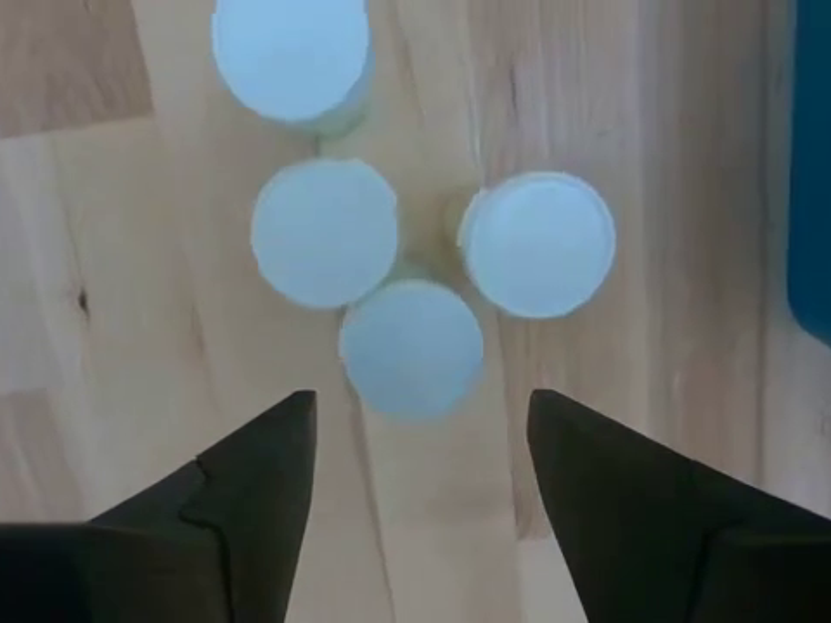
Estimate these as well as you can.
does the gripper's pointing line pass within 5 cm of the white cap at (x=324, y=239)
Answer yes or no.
yes
